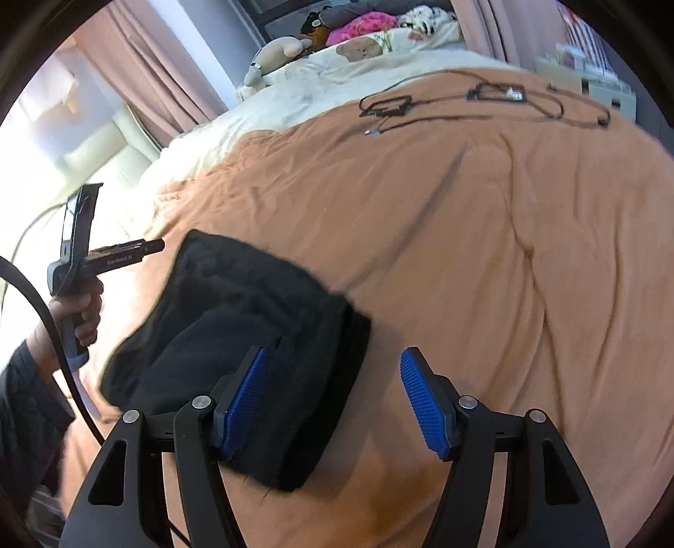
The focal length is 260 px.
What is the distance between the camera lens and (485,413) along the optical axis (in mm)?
60

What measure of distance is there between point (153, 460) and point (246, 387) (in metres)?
0.043

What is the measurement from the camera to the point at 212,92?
1.031 metres

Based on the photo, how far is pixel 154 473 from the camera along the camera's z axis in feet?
0.154

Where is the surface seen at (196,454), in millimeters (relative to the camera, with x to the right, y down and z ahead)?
(-35, 45, 50)

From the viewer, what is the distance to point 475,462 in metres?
0.044

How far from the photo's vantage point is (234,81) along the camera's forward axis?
3.516 ft

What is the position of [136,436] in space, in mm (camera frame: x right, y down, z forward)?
(-57, 45, 50)

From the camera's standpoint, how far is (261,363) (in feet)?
0.329

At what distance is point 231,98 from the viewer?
1.094 meters

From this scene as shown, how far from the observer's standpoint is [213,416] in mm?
68

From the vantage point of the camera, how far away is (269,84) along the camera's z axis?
102.1 cm

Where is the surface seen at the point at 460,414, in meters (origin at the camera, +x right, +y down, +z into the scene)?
(0.036, 0.039, 0.063)
